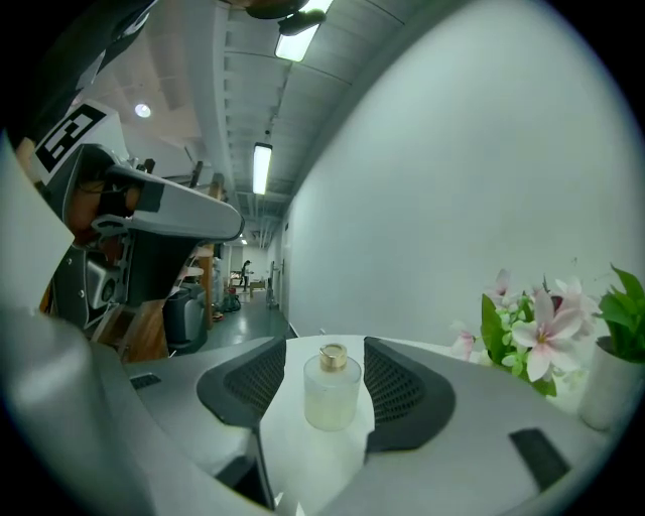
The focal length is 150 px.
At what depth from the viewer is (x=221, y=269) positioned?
259.5 cm

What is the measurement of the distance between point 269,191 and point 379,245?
2.752 m

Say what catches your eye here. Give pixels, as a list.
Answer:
- small container [333, 389]

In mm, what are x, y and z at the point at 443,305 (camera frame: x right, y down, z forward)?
(386, 155, 402)

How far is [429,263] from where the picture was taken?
1.529 ft

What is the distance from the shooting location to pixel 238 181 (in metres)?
2.615

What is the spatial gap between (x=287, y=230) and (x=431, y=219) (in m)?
2.804

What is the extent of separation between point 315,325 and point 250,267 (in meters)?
3.652

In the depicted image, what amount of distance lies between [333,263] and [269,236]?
11.558ft

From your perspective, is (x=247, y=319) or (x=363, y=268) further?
(x=247, y=319)

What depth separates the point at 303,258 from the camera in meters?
1.841

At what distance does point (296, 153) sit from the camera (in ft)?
6.574

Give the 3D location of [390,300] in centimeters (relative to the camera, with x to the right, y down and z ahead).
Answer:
(29.2, 18.9, 62.0)

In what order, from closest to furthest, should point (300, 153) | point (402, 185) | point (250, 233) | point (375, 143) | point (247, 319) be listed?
point (402, 185) → point (375, 143) → point (300, 153) → point (247, 319) → point (250, 233)

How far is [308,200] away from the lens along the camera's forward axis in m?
1.794

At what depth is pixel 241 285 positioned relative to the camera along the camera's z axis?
13.285 ft

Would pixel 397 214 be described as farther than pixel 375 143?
No

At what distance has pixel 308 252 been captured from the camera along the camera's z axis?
167.7 centimetres
